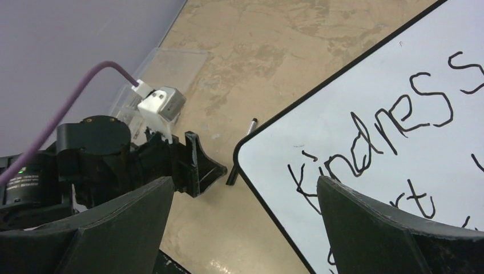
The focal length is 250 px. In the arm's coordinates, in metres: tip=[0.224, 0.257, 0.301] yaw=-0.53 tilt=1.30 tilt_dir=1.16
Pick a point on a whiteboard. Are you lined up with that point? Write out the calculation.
Whiteboard: at (388, 118)
Going straight down, the gripper lands at: (300, 221)
Error right in the picture ≈ 0.110 m
Error up in the picture ≈ 0.095 m
Picture right, in the arm's axes = (cos(yaw), sin(yaw)) = (cos(-0.53), sin(-0.53)) = (0.863, -0.506)
Picture up, in the arm's axes = (-sin(yaw), cos(yaw)) = (0.506, 0.863)
Move = error right × picture right + error up × picture up = 0.110 × (0.863, -0.506) + 0.095 × (0.506, 0.863) = (0.143, 0.026) m
Target = tip + move = (0.224, 0.257) + (0.143, 0.026) = (0.367, 0.283) m
Distance to move = √(0.143² + 0.026²) = 0.145 m
Lined up (within 0.02 m)? 0.145 ≥ 0.02, so no
